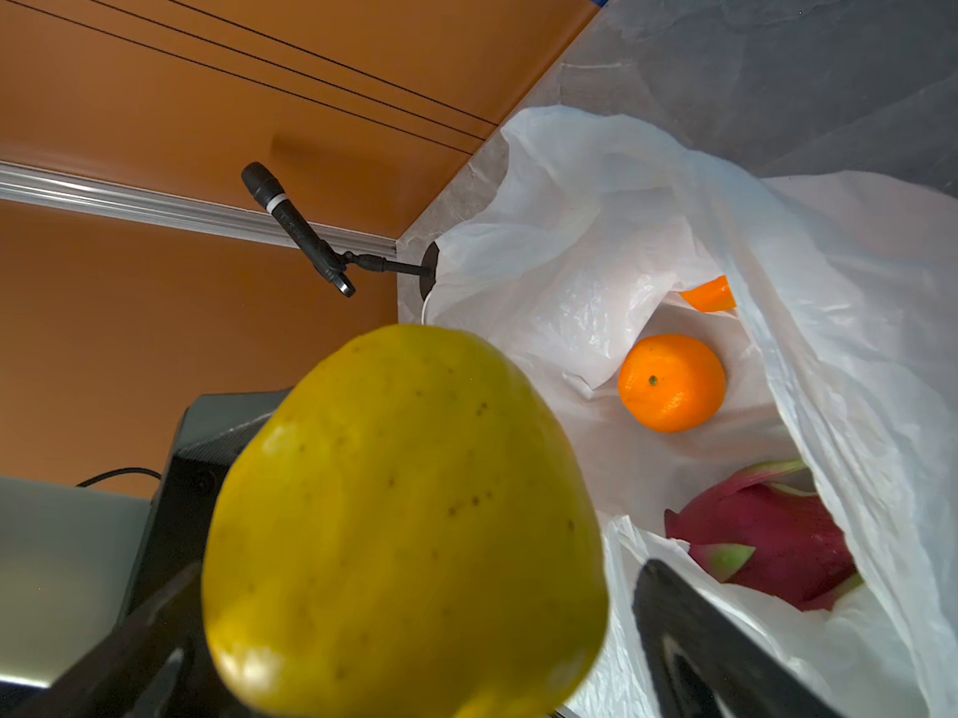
Which is closer to the gripper's fingertips, the dragon fruit at (760, 531) or the round orange fruit at (672, 374)?
A: the round orange fruit
B: the dragon fruit
B: the dragon fruit
How far away from the fingertips is the white plastic bag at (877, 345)?
A: 10 cm
B: 17 cm
B: 17 cm
In this image, is the yellow round fruit at (383, 607) less than 9 cm from the tips of the fingers?
A: Yes
B: No
A: Yes
